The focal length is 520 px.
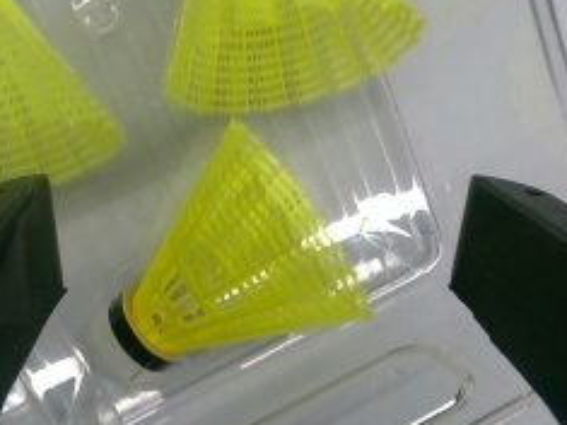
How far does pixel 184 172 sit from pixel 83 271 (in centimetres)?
4.6

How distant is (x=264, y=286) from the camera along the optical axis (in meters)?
0.144

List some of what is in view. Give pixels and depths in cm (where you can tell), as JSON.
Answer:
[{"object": "yellow shuttlecock", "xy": [242, 269], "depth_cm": 14.4}, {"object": "clear plastic tray", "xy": [399, 228]}]

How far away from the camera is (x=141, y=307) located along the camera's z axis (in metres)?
0.141

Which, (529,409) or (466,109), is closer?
(466,109)

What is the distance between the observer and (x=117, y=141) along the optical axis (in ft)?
0.510

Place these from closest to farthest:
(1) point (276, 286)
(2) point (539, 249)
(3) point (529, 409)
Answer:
(2) point (539, 249) < (1) point (276, 286) < (3) point (529, 409)

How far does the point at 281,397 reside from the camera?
0.193 m

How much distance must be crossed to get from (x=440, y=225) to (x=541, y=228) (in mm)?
112

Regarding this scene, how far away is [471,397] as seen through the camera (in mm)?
216

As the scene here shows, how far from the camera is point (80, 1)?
0.151 meters

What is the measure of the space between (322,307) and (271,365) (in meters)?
0.057

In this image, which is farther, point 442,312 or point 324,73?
point 442,312

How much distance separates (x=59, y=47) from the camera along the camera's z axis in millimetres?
152

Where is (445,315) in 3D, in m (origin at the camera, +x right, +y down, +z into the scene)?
(0.062, 0.040, 0.206)

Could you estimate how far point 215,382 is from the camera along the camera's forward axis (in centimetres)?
18.4

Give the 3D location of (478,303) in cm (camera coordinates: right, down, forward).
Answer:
(3.8, 1.8, 10.4)

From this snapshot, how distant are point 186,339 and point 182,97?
7.3cm
